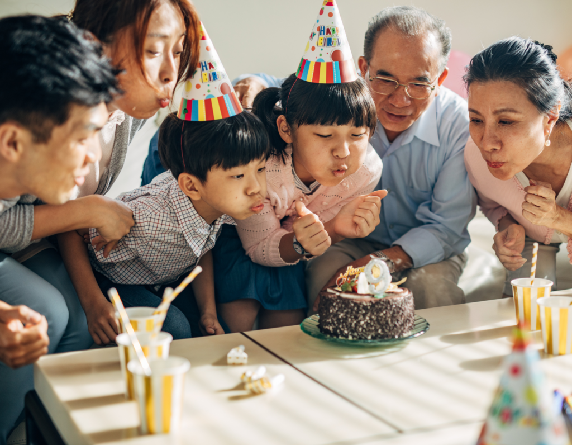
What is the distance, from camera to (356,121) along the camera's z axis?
4.80ft

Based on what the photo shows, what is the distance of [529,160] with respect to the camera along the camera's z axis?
4.83ft

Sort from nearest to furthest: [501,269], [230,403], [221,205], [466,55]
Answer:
[230,403]
[221,205]
[501,269]
[466,55]

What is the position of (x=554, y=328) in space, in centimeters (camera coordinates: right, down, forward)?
(49, 20, 97)

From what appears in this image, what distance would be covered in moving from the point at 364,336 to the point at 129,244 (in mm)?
720

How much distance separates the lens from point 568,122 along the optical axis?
158 centimetres

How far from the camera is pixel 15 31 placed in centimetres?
94

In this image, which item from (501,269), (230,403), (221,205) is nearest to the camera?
(230,403)

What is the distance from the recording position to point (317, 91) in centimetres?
146

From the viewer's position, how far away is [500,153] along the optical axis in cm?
145

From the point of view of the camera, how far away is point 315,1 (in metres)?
2.78

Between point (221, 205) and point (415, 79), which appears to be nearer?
point (221, 205)

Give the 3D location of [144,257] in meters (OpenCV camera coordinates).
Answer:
(-0.39, 0.10, 1.46)

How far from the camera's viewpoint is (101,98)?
0.98m

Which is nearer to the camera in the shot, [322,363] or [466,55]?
[322,363]

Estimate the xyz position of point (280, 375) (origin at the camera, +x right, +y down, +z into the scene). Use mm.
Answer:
(-9, 254, 875)

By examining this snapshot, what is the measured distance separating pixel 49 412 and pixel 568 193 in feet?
4.96

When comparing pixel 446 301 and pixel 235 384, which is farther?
pixel 446 301

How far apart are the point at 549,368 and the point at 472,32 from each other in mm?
2623

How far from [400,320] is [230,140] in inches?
24.6

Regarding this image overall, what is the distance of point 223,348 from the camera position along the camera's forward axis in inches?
40.0

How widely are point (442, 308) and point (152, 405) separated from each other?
792 millimetres

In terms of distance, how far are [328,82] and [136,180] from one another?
126 cm
